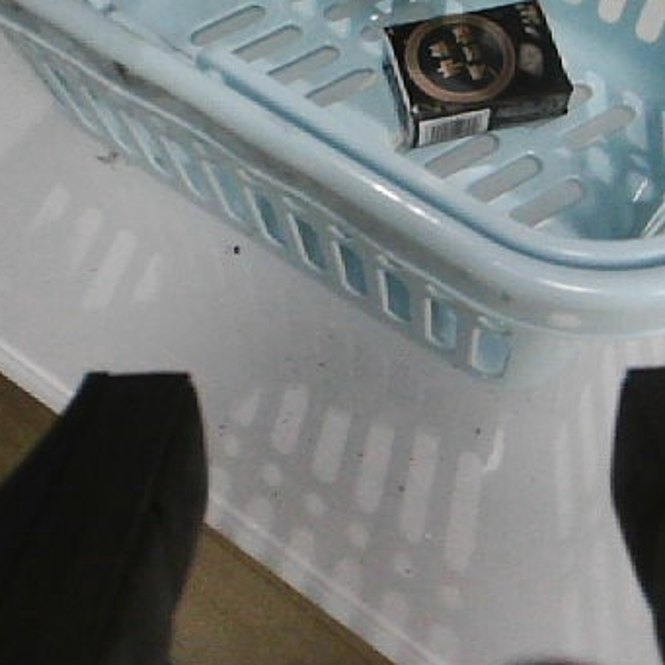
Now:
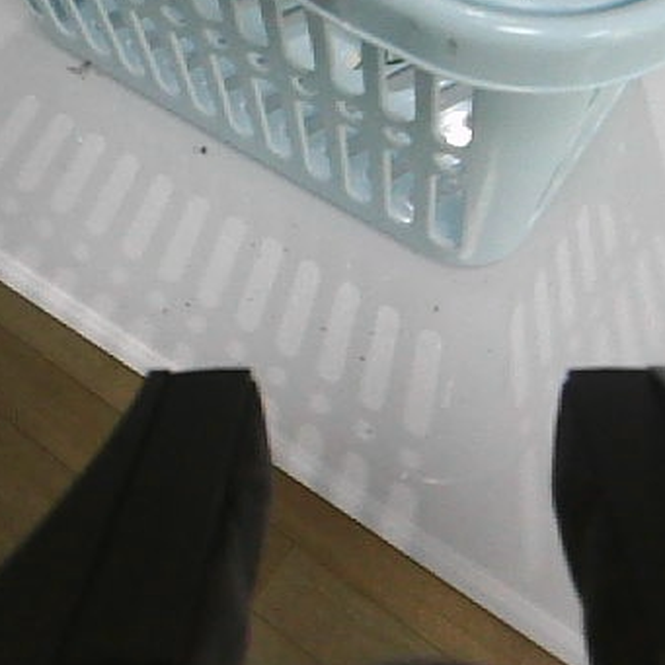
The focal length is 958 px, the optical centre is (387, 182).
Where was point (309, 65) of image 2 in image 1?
hidden
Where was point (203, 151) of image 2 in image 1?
[236, 250]
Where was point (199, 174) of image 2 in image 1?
[233, 276]
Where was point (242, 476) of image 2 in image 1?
on the gripper
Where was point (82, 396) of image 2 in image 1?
hidden
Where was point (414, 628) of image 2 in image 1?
hidden
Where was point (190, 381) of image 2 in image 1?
on the gripper
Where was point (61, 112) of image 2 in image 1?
[90, 206]
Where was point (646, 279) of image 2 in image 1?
out of view
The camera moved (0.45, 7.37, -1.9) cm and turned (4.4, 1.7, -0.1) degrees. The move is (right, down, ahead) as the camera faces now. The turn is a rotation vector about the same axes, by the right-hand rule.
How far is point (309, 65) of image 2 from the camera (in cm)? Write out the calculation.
Match in image 1: hidden, so can't triangulate
Depth ≈ 32.7 cm
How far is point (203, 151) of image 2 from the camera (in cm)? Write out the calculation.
Match in image 1: (236, 250)
Lens distortion: small
With the camera's turn undone = (236, 250) rotated by (-4.4, -1.7, 0.1) degrees = (205, 325)
Disparity in y = 325 - 151 = 174 px
Pixels from centre = 325 - 182 = 143 px
Depth = (focal length · move down - pixels from centre · move ahead) / disparity = (958 · 7.37 - 143 · (-1.9)) / 174 = (7060.46 - (-271.7)) / 174 = 7332.16 / 174 = 42.1 cm
